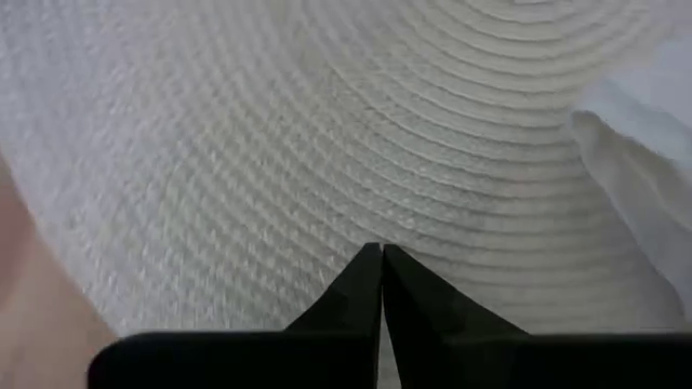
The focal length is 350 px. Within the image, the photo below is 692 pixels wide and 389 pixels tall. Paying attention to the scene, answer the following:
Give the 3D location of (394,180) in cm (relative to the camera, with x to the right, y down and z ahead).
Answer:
(1.4, -0.5, 10.7)

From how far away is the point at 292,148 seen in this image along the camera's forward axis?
4.21 inches

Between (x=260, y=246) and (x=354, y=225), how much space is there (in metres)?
0.03

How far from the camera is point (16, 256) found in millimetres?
108

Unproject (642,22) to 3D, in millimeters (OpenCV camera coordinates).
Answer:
(91, -54, 107)

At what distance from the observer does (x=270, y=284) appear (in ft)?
0.35

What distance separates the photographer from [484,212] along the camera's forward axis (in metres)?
0.11

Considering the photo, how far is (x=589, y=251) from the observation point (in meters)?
0.11

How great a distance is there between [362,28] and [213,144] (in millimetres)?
58

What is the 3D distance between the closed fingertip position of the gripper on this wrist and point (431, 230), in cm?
1.8

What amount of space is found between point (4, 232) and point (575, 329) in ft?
0.59

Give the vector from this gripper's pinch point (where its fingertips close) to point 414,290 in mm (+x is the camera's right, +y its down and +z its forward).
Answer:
(4, 1, -35)

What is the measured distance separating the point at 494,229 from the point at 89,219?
12.5cm

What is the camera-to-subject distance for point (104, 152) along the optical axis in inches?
4.21

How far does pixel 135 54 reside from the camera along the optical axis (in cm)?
10.7

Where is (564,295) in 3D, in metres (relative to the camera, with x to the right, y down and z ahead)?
(0.067, 0.030, 0.107)

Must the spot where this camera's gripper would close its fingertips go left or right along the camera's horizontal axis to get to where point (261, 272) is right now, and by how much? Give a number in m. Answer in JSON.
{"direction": "left", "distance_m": 0.037}

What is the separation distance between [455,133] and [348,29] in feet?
0.15

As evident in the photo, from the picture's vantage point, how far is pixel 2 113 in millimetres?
108

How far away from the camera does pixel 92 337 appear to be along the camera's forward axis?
10.7 cm

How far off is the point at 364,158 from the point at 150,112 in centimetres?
6.7

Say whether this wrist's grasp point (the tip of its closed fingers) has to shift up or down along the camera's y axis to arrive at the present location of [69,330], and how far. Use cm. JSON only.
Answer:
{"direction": "down", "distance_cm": 2.2}
